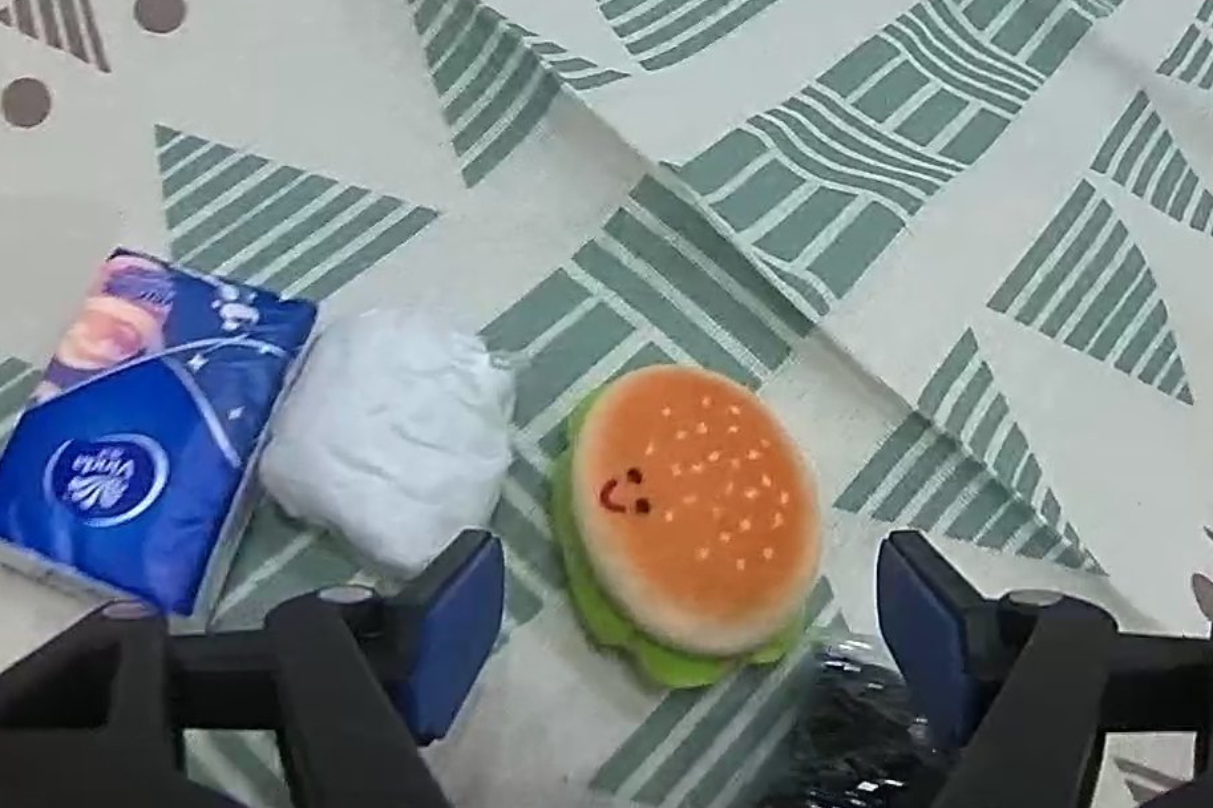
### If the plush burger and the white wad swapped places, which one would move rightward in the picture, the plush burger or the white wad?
the white wad

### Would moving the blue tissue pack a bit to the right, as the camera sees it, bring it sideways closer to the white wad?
yes

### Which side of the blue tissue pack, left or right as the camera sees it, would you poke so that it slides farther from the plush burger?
right

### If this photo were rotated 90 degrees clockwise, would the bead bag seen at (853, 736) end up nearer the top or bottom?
bottom

